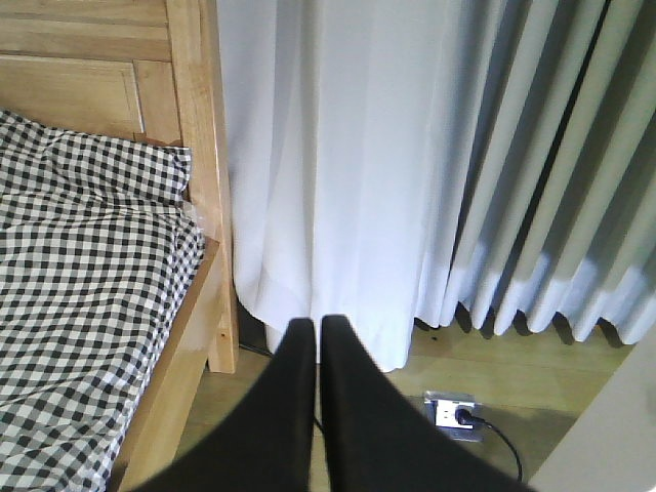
how far away is pixel (494, 406) from the camera in this shot
Give it in centimeters. Leave out the unit.
=> 121.1
Is pixel (431, 292) less than 70 cm from the camera?
=> no
distance from camera to pixel (503, 284)? Give it in centimeters. Leave out the unit.
=> 131.1
What's the depth to pixel (205, 207)? Give it in centimeters. Leave out the unit.
=> 96.3
Say the depth of pixel (614, 45). Give it in centimeters. Leave out the unit.
=> 92.5
Could you estimate how far pixel (410, 206) is from the camera? Give it in centimeters. Leave out the unit.
=> 101.7
Let me know the depth of pixel (280, 211). Give it in centimeters. Leave out the unit.
=> 104.5
